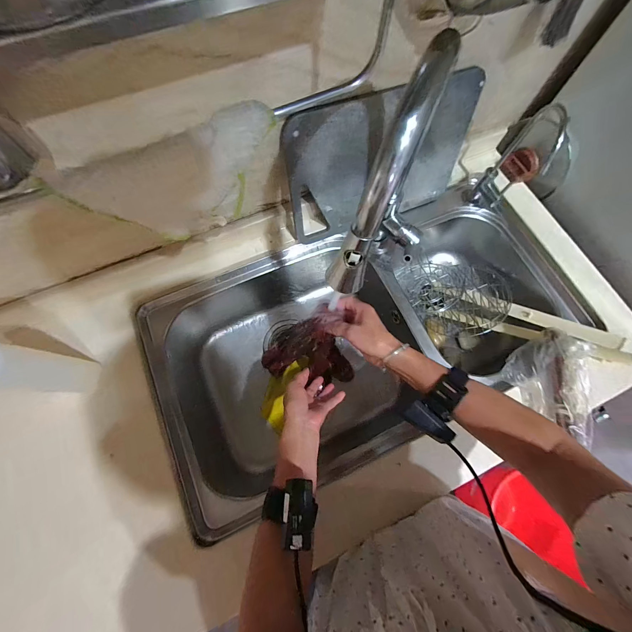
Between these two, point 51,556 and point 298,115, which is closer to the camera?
point 298,115

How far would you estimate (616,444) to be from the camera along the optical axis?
1.42 meters

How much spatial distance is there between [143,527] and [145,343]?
1.004ft

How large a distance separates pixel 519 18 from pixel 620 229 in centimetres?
47.6

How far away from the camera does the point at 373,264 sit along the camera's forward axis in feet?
2.07

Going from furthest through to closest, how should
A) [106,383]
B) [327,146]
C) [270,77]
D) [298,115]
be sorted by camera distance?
[106,383] > [327,146] > [298,115] > [270,77]

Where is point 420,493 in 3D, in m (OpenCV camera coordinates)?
(0.168, 0.285, 0.458)

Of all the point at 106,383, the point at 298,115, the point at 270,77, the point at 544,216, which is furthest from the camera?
the point at 544,216

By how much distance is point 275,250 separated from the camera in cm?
61.5

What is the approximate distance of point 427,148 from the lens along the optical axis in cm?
55.4

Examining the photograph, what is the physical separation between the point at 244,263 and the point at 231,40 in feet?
1.17

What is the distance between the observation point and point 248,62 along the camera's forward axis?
1.104 ft

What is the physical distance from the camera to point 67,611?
2.798 ft

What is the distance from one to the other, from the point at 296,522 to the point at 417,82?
17.85 inches

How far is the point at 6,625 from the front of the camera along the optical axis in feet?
2.65

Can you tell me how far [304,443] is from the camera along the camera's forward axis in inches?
16.27

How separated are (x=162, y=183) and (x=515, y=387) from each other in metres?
0.63

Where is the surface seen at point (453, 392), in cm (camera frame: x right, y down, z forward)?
(18.1, 10.0, 37.5)

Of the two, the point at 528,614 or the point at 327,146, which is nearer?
the point at 528,614

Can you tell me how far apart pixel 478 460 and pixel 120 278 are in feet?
2.43

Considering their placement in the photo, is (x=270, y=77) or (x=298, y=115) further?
(x=298, y=115)

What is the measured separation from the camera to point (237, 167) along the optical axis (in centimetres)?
29.7

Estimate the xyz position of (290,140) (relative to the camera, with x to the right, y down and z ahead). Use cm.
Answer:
(-3.9, -27.1, 44.1)
